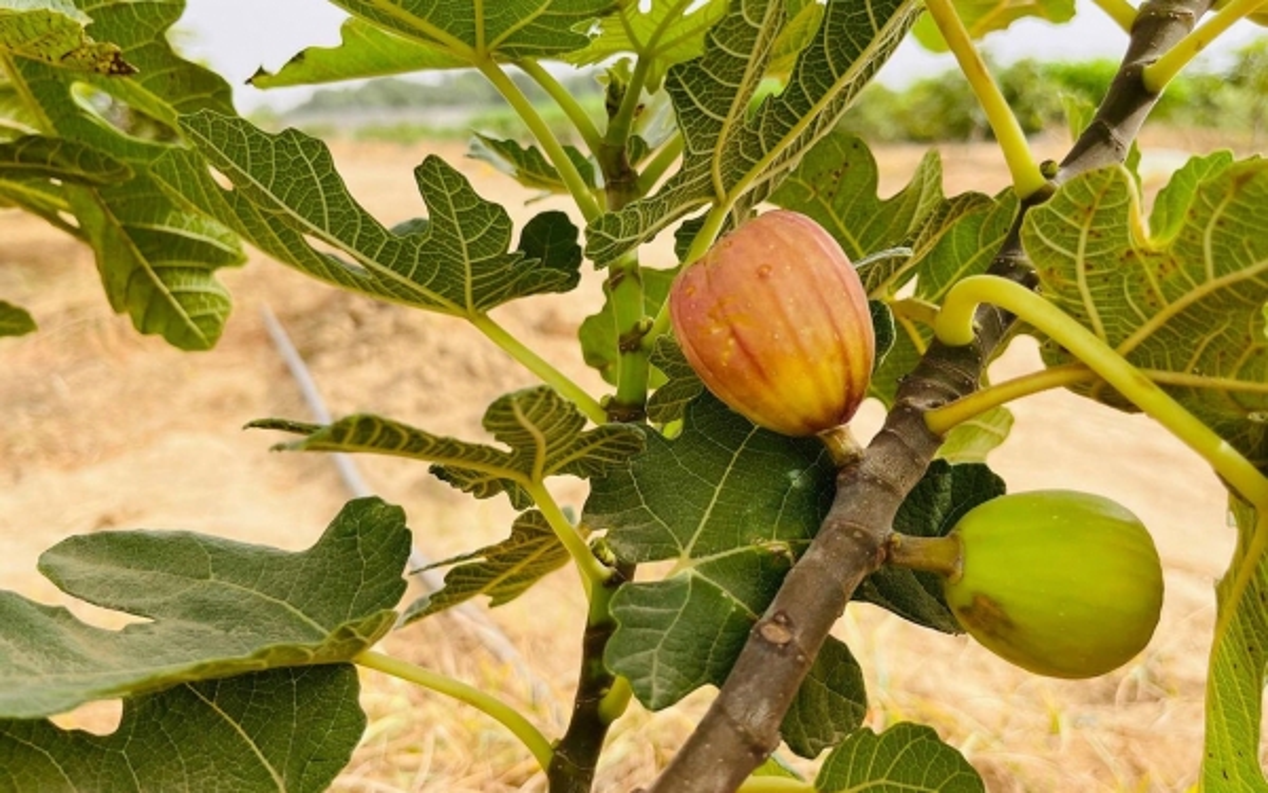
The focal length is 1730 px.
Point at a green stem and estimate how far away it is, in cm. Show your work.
Position in the image: (463, 696)
Opposite edges: (366, 650), (552, 749)
Apparent span = √((552 − 366)² + (749 − 650)²) = 211 px
True span ≈ 5.0 cm
Depth = focal length × true span ÷ apparent span = 1730 × 5.0 ÷ 211 = 41.0 cm
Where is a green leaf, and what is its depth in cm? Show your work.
Position in the image: (375, 252)
Opposite edges: (163, 159), (573, 286)
Apparent span = √((573 − 163)² + (286 − 159)²) = 429 px
True span ≈ 10.3 cm
Depth = focal length × true span ÷ apparent span = 1730 × 10.3 ÷ 429 = 41.5 cm
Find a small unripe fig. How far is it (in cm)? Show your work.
Position in the image: (778, 324)
Opposite edges: (732, 231), (831, 428)
Apparent span = √((831 − 732)² + (428 − 231)²) = 220 px
True span ≈ 4.7 cm
Depth = focal length × true span ÷ apparent span = 1730 × 4.7 ÷ 220 = 37.0 cm
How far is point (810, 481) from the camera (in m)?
0.396
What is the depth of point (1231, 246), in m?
0.351
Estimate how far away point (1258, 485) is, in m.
0.353
